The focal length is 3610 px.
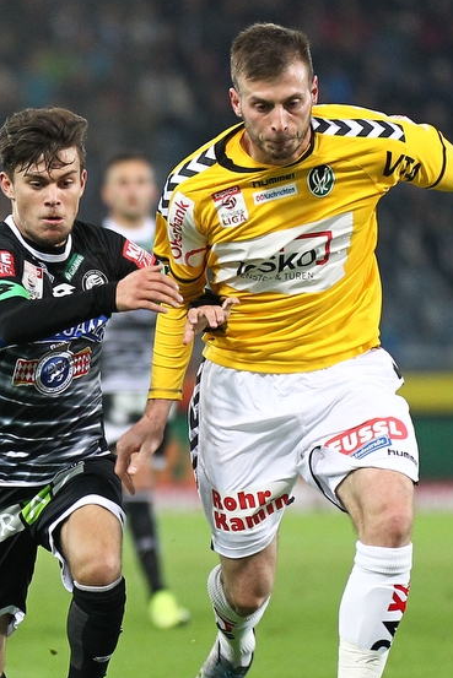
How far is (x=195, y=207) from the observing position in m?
11.7

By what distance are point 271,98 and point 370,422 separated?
1.07 m

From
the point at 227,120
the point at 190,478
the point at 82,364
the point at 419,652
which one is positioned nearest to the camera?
the point at 82,364

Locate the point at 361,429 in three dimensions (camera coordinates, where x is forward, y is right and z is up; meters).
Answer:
(11.31, 0.42, -0.28)

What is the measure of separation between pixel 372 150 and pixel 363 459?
46.6 inches

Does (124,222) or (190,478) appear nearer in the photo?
(124,222)

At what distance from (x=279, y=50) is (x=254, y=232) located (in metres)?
0.84

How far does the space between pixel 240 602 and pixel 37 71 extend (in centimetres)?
3506

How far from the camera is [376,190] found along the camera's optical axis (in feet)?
39.1

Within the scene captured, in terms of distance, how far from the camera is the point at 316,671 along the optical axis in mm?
17385

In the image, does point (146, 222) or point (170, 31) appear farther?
point (170, 31)

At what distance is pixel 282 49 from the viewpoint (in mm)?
11106

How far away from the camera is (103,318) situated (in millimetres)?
10613

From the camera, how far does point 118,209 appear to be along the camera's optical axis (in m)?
21.1

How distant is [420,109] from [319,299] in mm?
36558

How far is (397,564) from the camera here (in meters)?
10.9

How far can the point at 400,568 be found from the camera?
35.7 ft

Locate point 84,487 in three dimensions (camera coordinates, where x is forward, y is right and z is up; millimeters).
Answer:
(10583, -418, -435)

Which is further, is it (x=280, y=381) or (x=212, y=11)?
(x=212, y=11)

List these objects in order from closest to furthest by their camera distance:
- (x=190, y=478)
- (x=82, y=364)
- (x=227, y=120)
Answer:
(x=82, y=364), (x=190, y=478), (x=227, y=120)

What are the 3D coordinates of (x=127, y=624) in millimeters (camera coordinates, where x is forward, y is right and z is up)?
(21045, -580, -1668)

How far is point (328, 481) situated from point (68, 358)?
1075 mm

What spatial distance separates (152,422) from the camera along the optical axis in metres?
11.5
